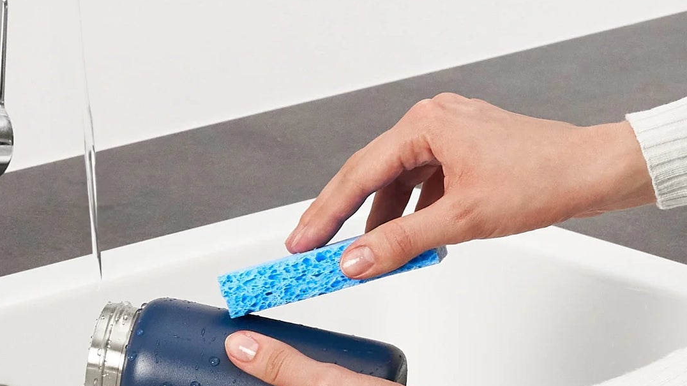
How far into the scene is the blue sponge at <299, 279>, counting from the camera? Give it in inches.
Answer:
about 60.8 inches
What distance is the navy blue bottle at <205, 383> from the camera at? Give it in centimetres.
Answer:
about 149.5 centimetres
